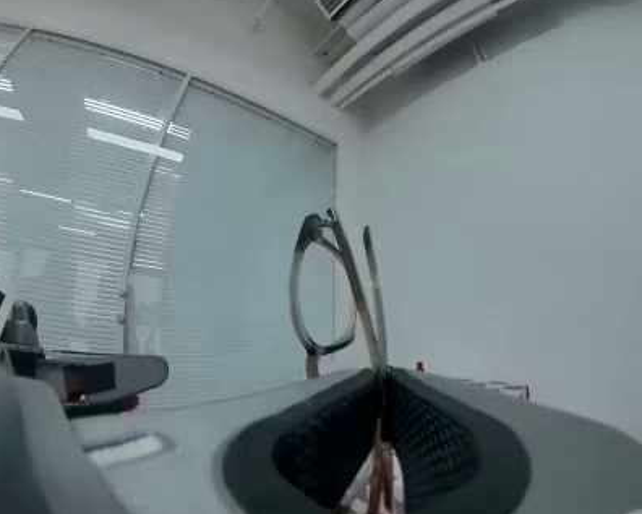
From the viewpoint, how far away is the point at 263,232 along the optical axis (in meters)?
1.381

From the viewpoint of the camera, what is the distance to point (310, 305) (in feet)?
4.787

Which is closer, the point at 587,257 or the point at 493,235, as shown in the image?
the point at 587,257

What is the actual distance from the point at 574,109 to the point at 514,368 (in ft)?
4.219

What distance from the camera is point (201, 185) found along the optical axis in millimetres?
1232

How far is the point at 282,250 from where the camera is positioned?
142.8 cm

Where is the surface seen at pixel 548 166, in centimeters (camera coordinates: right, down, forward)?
(101.3, -42.5, 76.3)

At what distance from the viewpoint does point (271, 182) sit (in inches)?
57.33

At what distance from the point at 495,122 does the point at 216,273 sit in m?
1.667

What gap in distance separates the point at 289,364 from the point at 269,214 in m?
0.832

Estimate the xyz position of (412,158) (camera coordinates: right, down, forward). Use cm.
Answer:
(59.1, -67.1, 148.3)

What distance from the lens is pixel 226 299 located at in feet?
3.972

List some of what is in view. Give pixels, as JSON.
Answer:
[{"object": "glasses", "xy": [326, 291]}]

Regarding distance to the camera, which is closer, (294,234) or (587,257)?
(587,257)

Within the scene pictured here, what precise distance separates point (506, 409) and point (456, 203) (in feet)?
4.415

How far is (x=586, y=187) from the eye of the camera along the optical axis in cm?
61.9

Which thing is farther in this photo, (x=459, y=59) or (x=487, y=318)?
(x=459, y=59)

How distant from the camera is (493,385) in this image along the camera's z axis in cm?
83.5
